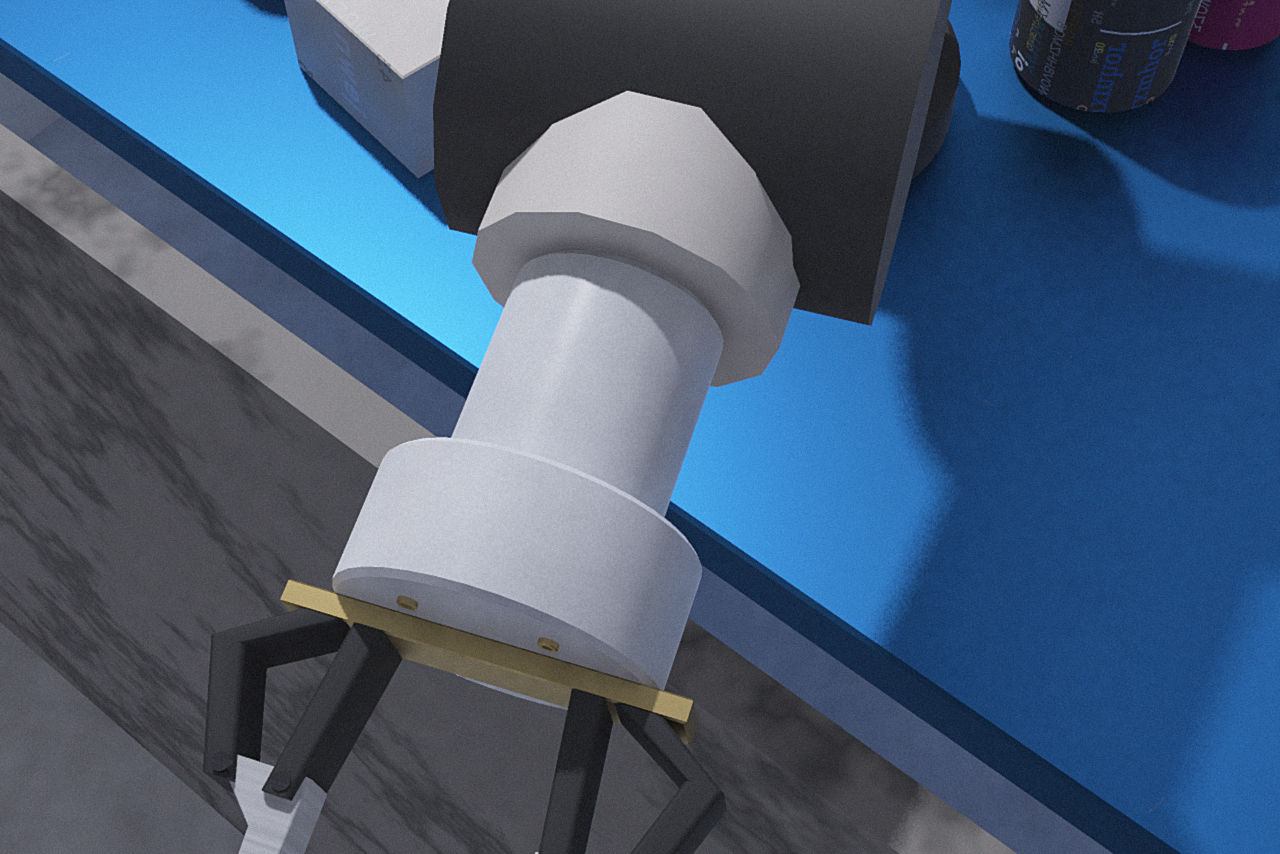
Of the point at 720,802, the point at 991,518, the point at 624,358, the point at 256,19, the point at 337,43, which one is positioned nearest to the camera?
the point at 720,802

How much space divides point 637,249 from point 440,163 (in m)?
0.064

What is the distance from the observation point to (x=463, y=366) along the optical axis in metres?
0.703

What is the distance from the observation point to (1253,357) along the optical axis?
0.704 m

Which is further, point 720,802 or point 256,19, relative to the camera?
point 256,19

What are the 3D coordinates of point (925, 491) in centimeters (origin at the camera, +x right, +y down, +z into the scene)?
(11.2, 2.5, 66.7)

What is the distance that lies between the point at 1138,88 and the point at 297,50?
38.1cm

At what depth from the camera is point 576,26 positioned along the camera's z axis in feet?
1.362

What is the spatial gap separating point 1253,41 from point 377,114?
0.404m

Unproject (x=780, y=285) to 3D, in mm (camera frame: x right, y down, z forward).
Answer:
(35, -35, 422)

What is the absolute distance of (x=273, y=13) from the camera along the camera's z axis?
2.672 ft

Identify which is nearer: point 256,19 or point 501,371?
point 501,371

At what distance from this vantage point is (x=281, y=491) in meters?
0.612

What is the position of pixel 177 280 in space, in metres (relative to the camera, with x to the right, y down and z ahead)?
(-0.154, -0.049, 0.568)

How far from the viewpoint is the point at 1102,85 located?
29.86 inches

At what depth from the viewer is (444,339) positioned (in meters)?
0.707

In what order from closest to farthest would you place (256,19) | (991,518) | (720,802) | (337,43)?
(720,802), (991,518), (337,43), (256,19)

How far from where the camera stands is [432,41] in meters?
0.716

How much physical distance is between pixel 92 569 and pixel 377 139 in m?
0.337

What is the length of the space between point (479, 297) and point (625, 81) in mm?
312

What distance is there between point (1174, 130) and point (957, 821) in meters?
0.423

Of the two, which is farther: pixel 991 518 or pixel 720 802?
pixel 991 518

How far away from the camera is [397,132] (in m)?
0.744
